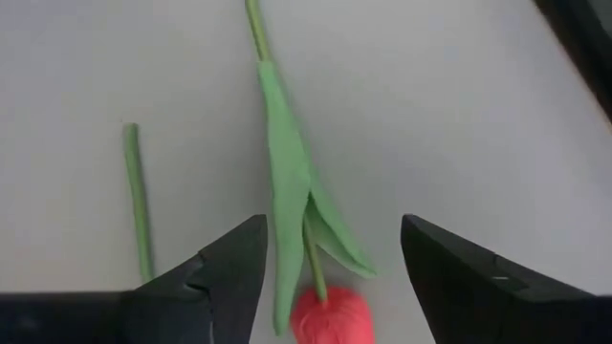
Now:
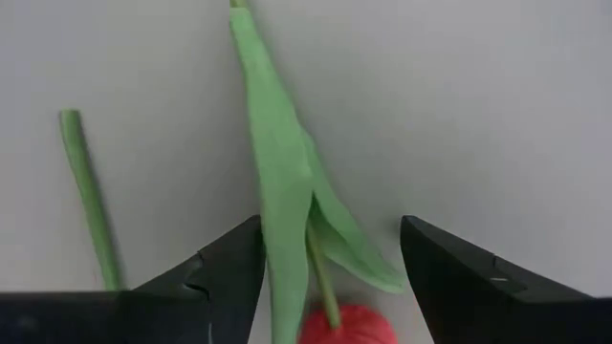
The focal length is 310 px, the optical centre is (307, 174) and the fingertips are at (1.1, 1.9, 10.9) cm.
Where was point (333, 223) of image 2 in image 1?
[326, 219]
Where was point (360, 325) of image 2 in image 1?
[343, 300]
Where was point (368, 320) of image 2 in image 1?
[348, 296]
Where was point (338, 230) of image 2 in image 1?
[329, 225]
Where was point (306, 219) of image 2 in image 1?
[303, 215]
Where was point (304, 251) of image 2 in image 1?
[301, 242]
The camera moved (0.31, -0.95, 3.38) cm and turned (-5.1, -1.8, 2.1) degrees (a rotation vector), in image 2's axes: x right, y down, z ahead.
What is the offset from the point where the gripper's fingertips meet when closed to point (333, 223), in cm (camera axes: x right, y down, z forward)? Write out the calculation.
Match in image 1: (326, 219)
Lens distortion: small
Corrected for the turn = (326, 219) rotated by (5.1, 1.8, -2.1) degrees = (337, 190)
Shift in y = 190 − 223 = -33 px
Pixels from centre = 190 − 174 = 16 px
Depth = (focal length × move down − pixels from centre × move ahead) ÷ shift = (310 × (-0.95) − 16 × 3.38) ÷ (-33) = (-294.5 − 54.08) ÷ (-33) = -348.58 ÷ (-33) = 10.6 cm
Right of the camera = (x − centre x) × depth ÷ focal length = (333 − 307) × 10.6 ÷ 310 = 0.9 cm
Down from the camera = (y − centre y) × depth ÷ focal length = (223 − 174) × 10.6 ÷ 310 = 1.7 cm
Offset = (right, down, depth) − fingertips = (0.9, 1.7, 10.6) − (1.1, 1.9, 10.9) = (-0.2, -0.2, -0.3) cm
Would the fingertips close on that exact spot? yes
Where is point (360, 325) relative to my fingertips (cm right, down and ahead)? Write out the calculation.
Match in image 1: (343, 300)
Lens distortion: small
Corrected for the turn = (343, 300) rotated by (5.1, 1.8, -2.1) degrees = (356, 268)
Shift in y = 268 − 325 = -57 px
Pixels from centre = 268 − 174 = 94 px
Depth = (focal length × move down − pixels from centre × move ahead) ÷ shift = (310 × (-0.95) − 94 × 3.38) ÷ (-57) = (-294.5 − 317.72) ÷ (-57) = -612.22 ÷ (-57) = 10.7 cm
Right of the camera = (x − centre x) × depth ÷ focal length = (360 − 307) × 10.7 ÷ 310 = 1.8 cm
Down from the camera = (y − centre y) × depth ÷ focal length = (325 − 174) × 10.7 ÷ 310 = 5.2 cm
Offset = (right, down, depth) − fingertips = (1.8, 5.2, 10.7) − (1.1, 1.9, 10.9) = (0.7, 3.3, -0.2) cm
Would the fingertips close on that exact spot? no
